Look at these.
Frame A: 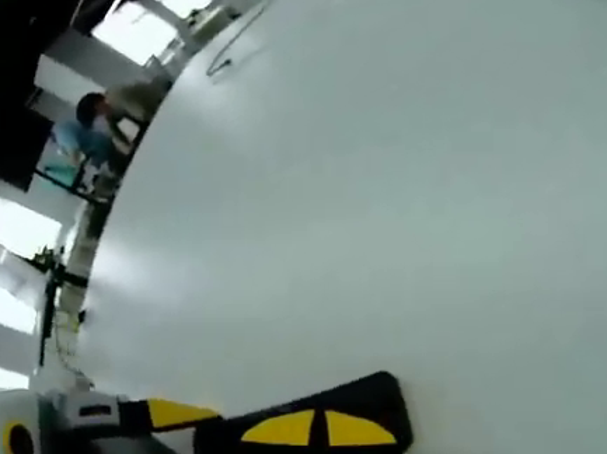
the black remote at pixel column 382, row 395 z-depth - 10 centimeters
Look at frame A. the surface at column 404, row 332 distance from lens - 13 centimeters
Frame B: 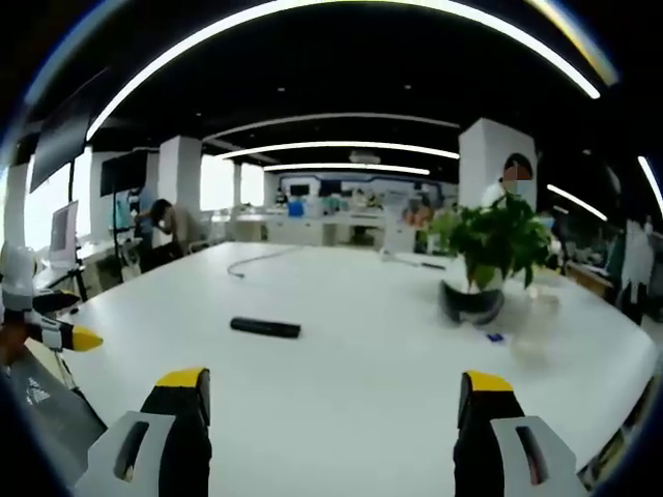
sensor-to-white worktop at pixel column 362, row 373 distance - 32 centimeters
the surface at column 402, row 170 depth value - 475 centimeters
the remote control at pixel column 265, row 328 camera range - 41 centimeters
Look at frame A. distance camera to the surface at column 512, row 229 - 12 centimeters
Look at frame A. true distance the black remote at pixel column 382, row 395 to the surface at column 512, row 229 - 10 centimeters
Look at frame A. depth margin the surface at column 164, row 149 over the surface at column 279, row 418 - 48 centimeters
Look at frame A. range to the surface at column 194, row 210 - 33 centimeters
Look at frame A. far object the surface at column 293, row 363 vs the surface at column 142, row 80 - the surface at column 142, row 80
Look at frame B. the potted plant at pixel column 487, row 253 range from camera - 43 centimeters
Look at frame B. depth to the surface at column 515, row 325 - 41 centimeters
